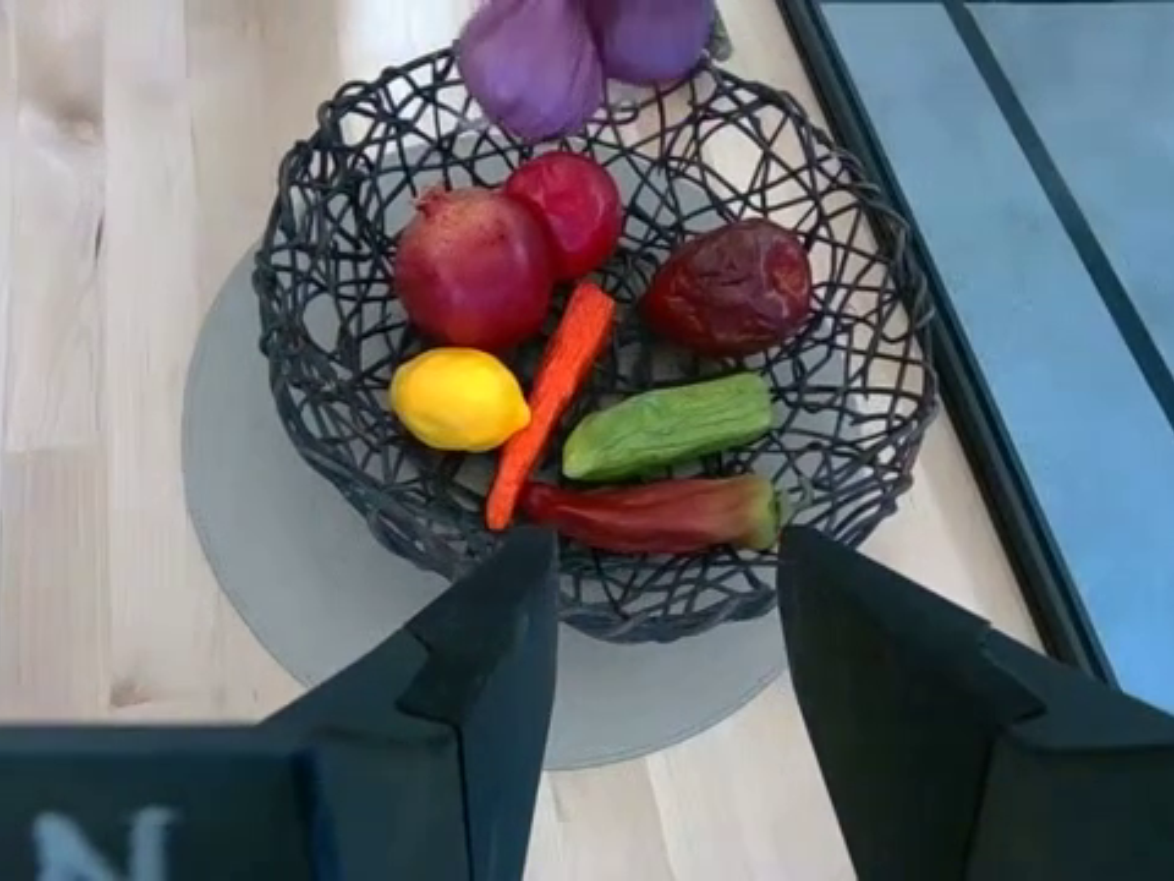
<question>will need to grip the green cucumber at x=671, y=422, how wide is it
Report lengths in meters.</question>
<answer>0.040</answer>
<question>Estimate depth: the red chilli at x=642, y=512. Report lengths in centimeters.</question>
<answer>38.5</answer>
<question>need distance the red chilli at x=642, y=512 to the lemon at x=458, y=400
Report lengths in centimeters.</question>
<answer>10.3</answer>
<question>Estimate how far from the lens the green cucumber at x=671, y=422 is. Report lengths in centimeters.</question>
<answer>40.3</answer>
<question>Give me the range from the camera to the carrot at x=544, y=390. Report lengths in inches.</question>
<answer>16.1</answer>
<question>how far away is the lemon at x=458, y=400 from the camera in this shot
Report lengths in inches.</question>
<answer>14.8</answer>
